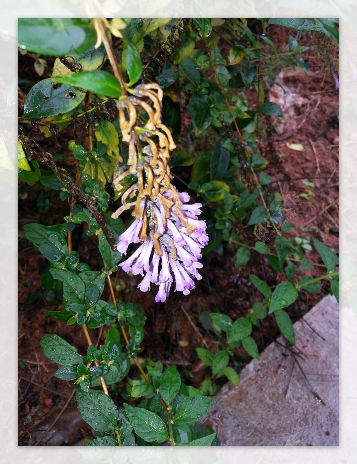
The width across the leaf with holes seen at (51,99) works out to 32 millimetres.
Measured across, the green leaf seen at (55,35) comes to 27 millimetres.
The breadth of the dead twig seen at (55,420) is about 3 millimetres.
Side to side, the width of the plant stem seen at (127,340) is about 3 millimetres.
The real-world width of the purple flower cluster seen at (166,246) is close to 66 millimetres.
